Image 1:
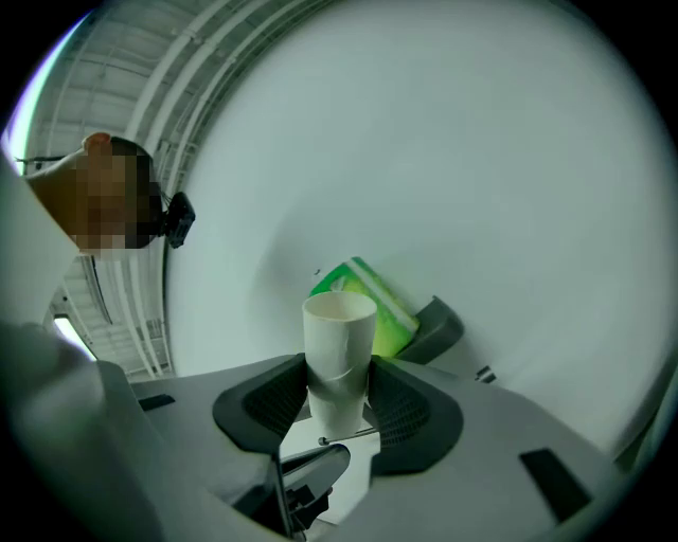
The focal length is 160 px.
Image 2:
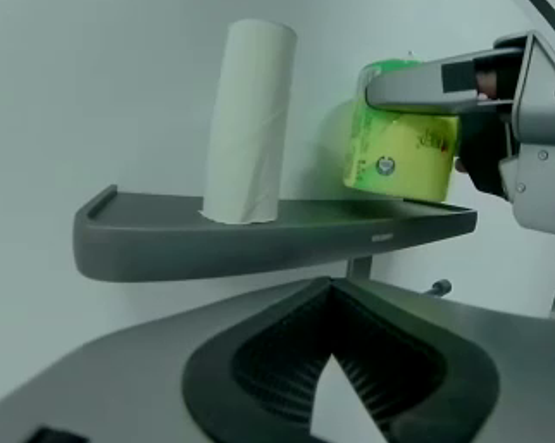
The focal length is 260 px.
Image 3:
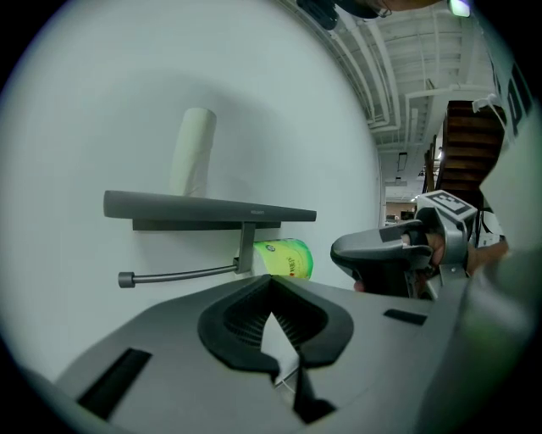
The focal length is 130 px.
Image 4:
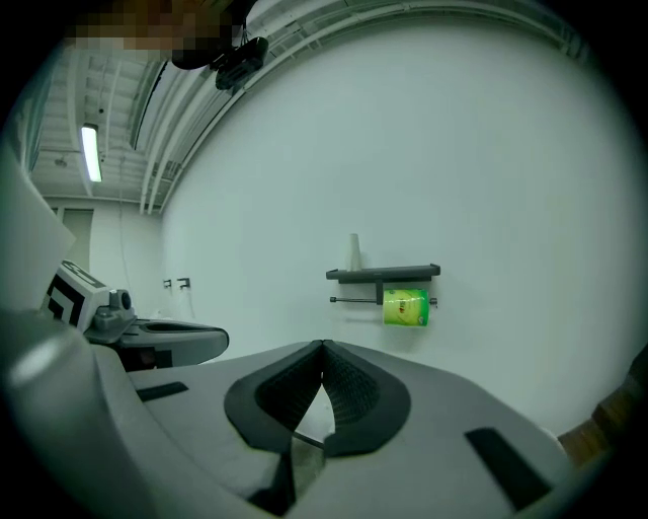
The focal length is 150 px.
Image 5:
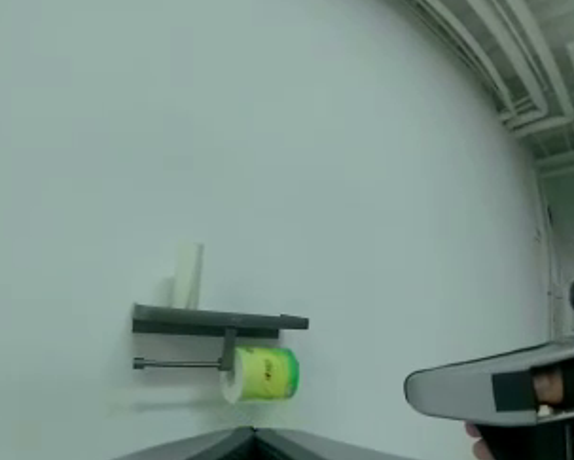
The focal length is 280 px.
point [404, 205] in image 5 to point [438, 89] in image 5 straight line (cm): 77.1
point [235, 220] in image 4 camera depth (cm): 76.1
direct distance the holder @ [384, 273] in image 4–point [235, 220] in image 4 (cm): 80.0
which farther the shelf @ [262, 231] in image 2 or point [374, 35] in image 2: point [374, 35] in image 2
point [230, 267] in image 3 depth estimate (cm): 15.1
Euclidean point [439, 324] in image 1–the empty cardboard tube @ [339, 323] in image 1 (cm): 9.3
